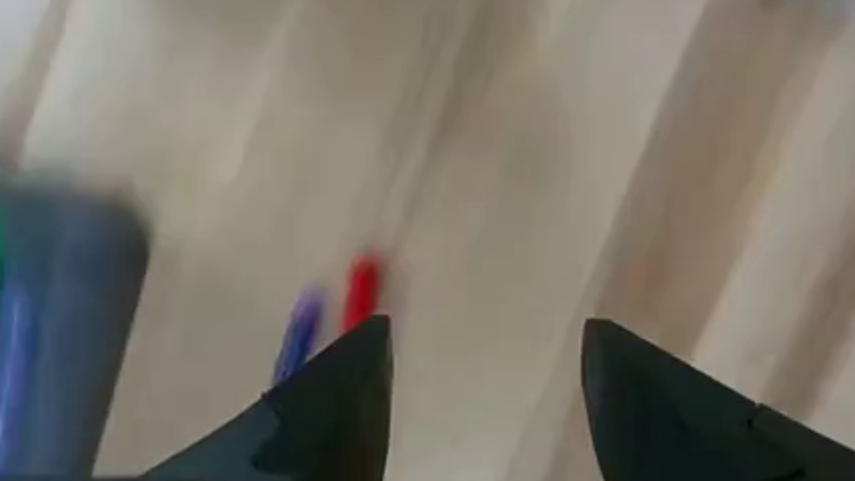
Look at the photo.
Distance from the end of the fingers to the purple marker at column 297, row 333, please.
1: 84 millimetres
2: 50 millimetres
3: 144 millimetres
-> 3: 144 millimetres
Given the gripper's current pointing direction, how far ahead of the fingertips is the red marker at column 359, row 287?
1: 116 millimetres
2: 56 millimetres
-> 1: 116 millimetres
Am I to the right of the red marker at column 359, row 287, meaning I should slide left?
1: Yes
2: No
-> 1: Yes
